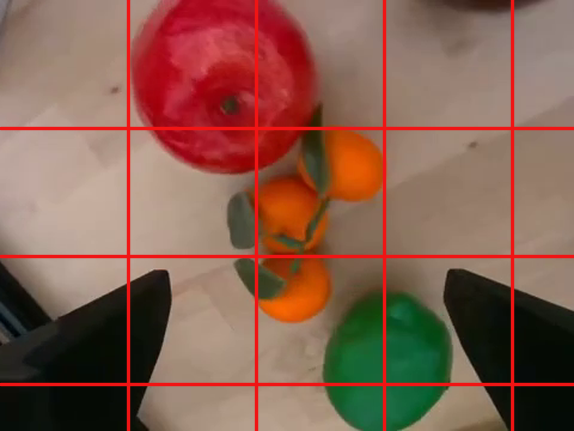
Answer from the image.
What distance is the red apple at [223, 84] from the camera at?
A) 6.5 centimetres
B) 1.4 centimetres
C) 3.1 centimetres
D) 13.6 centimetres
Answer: D)
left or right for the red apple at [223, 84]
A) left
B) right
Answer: A)
